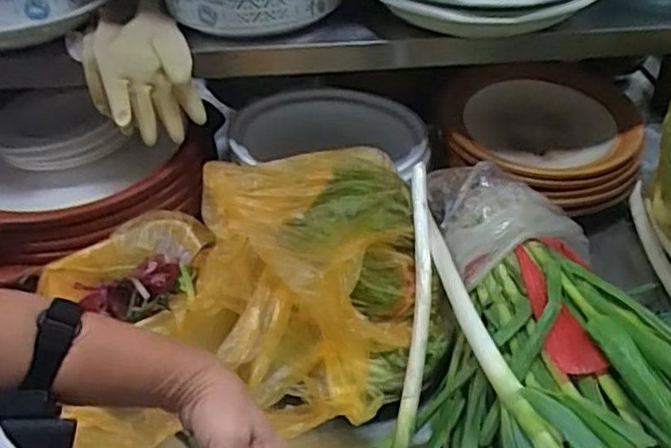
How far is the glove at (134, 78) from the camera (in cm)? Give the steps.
Endpoints: (142, 11), (177, 144)
Physical size ≈ 18.9 cm
Size in pixels = √((177 - 142)² + (144 - 11)²) = 138 px
Focal length ≈ 650 px
Depth = focal length · physical size / size in pixels = 650 · 18.9 / 138 = 89.0 cm
